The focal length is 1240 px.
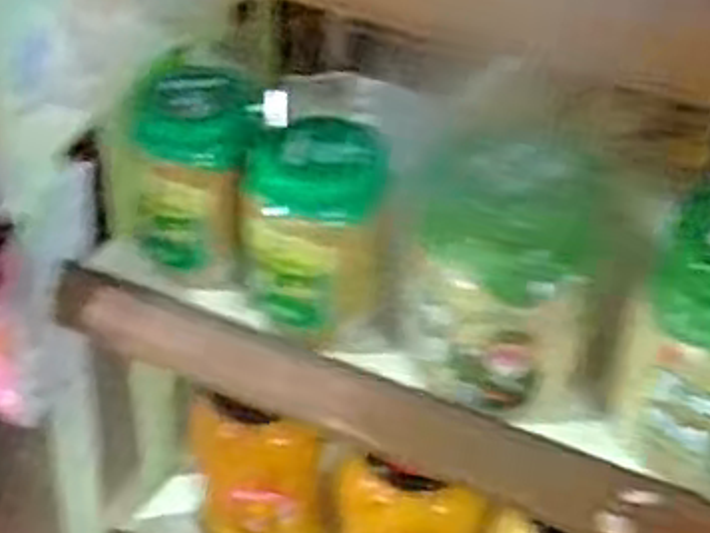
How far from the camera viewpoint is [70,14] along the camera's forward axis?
69.5 centimetres

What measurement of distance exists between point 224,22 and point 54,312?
250mm

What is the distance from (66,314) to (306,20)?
30.7 cm

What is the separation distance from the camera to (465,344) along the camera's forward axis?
0.645m

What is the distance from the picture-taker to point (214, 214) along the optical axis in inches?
28.40

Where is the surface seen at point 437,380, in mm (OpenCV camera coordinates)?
(46, 63, 690)

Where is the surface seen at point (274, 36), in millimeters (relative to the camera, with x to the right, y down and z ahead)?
(-60, -171, 925)

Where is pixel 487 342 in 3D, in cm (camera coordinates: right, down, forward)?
(6.8, 3.9, 64.2)

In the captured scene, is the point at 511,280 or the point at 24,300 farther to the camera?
the point at 24,300

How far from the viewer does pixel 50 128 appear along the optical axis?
28.01 inches

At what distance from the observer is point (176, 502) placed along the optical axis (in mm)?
954

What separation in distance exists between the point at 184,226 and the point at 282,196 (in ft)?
0.311

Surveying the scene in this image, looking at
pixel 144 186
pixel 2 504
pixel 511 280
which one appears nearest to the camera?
pixel 511 280

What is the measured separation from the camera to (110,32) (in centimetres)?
75.0

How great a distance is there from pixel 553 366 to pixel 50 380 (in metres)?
0.324

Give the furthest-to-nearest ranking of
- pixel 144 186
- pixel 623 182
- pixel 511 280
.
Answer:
1. pixel 623 182
2. pixel 144 186
3. pixel 511 280

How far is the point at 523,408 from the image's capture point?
0.655 meters

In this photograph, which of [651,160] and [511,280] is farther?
[651,160]

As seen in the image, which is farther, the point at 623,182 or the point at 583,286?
the point at 623,182

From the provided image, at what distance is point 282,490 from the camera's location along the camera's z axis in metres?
0.871

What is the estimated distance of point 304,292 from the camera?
67.6cm

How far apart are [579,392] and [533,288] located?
7.3cm

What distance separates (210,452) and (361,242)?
258 millimetres
